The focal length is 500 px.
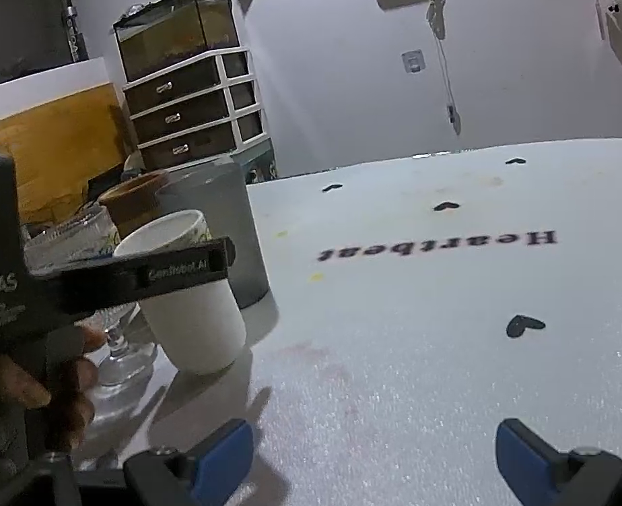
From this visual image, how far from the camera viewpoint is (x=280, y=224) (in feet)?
1.997

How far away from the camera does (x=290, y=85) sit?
1403mm

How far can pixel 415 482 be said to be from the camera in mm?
201

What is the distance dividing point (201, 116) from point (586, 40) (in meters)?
1.015

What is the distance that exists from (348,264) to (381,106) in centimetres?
99.7

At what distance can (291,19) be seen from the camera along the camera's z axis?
1.312m

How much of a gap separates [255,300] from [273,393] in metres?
0.137

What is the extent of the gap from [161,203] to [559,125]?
1.119m

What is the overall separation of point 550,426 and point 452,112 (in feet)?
3.890

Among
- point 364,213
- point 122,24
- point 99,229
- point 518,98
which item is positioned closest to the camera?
point 99,229

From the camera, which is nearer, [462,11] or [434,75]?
[462,11]

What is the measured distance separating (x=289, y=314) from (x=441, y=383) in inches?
6.14

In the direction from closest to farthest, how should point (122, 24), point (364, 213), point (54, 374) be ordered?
point (54, 374) → point (364, 213) → point (122, 24)

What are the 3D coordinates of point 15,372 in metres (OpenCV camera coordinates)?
(-0.125, 0.045, 0.179)

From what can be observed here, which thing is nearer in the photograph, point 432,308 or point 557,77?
point 432,308

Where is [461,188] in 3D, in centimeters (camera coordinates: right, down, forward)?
(17.0, -7.5, 55.4)

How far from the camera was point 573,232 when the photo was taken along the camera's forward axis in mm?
379

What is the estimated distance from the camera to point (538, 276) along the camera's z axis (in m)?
0.332

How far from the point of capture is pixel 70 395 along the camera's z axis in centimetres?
22.2

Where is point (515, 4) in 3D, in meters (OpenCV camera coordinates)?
(0.488, -0.641, 1.075)

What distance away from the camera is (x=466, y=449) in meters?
0.210

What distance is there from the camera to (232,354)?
33.5 centimetres

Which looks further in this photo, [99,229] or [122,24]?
[122,24]
